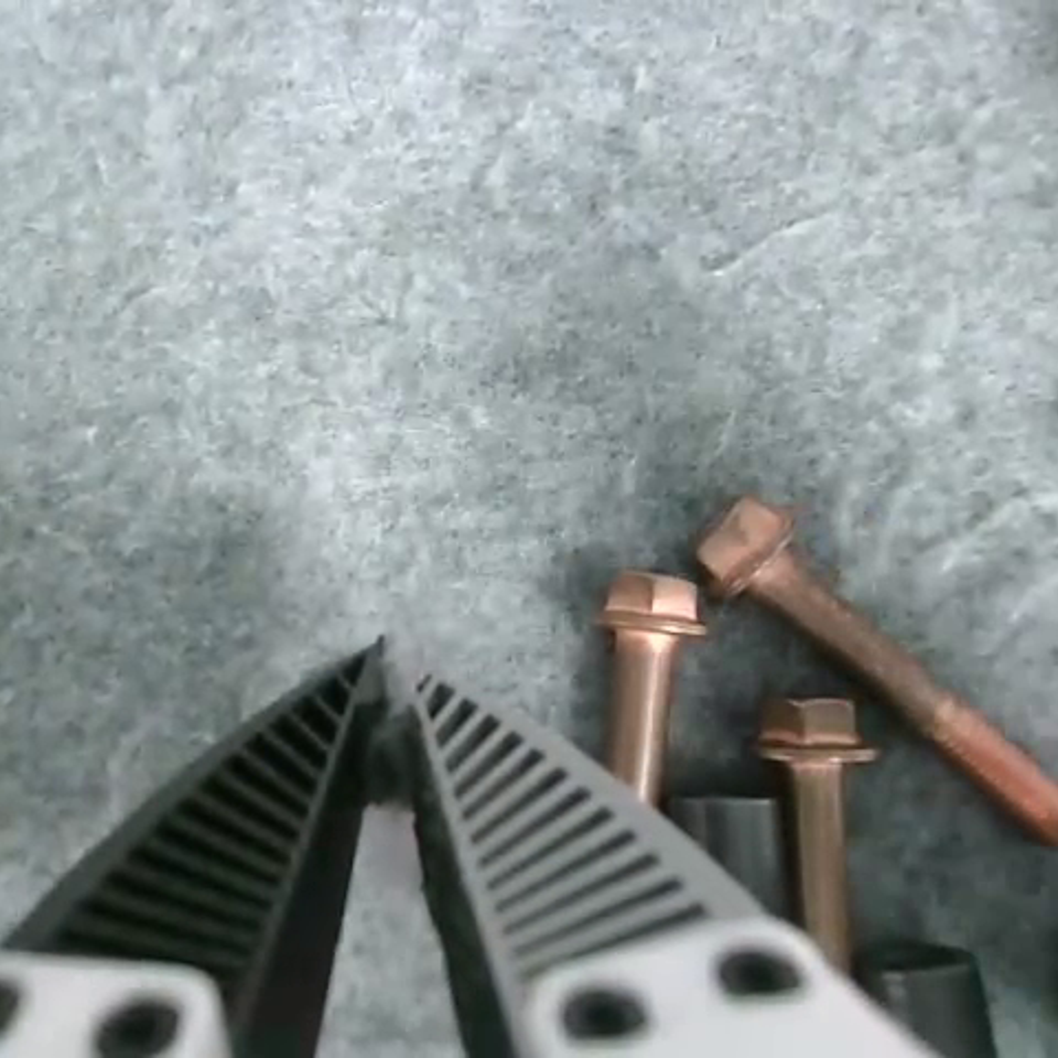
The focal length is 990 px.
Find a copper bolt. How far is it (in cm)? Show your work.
Location: (746, 556)
Endpoints: (721, 522), (1045, 843)
Apparent span = sqrt((1045 - 721)^2 + (843 - 522)^2) = 456 px
Physical span ≈ 7.0 cm
Depth = focal length * physical span / apparent span = 990 * 7.0 / 456 = 15.2 cm
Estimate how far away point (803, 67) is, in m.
0.19
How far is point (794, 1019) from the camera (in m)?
0.07
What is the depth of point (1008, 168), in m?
0.18
